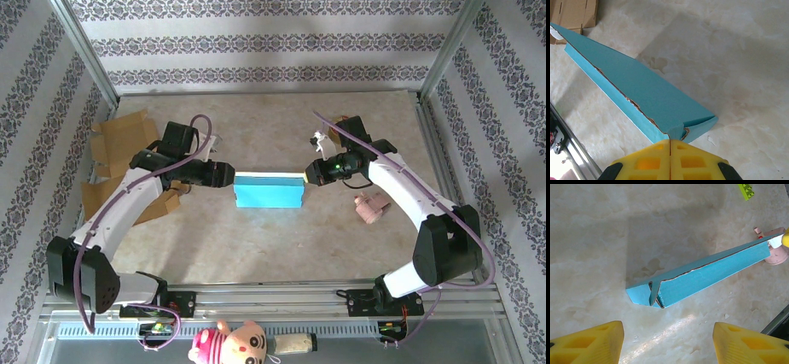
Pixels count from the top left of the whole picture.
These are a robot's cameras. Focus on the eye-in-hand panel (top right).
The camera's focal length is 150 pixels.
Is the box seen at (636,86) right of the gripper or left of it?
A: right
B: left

B

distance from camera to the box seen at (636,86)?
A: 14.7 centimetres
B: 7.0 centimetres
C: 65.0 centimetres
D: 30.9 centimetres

A

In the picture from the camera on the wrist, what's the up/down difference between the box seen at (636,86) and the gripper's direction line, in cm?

Up by 1.3 centimetres

